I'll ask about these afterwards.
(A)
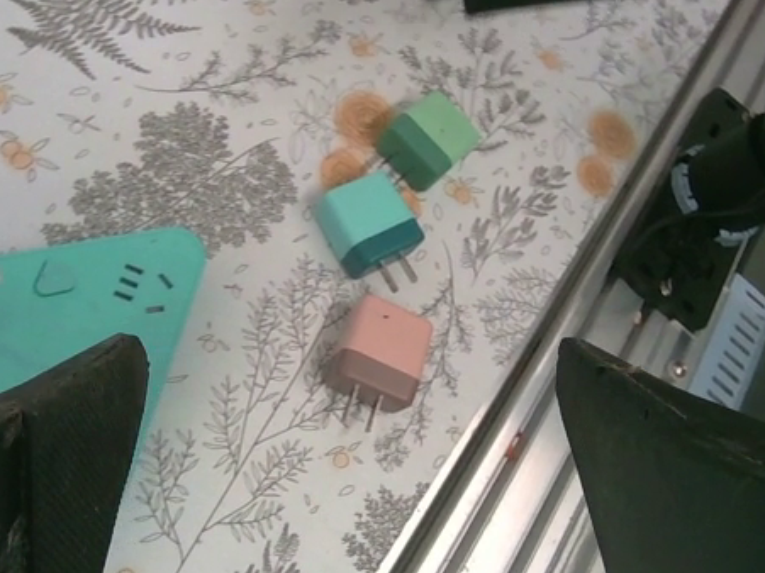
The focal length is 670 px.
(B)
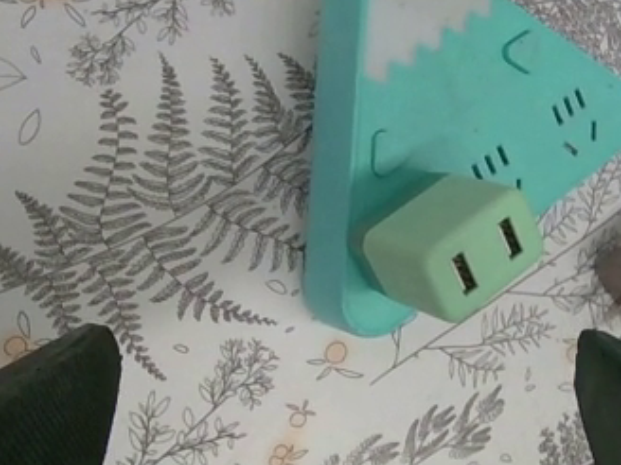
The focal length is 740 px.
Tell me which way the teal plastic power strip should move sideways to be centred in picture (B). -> left
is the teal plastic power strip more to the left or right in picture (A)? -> left
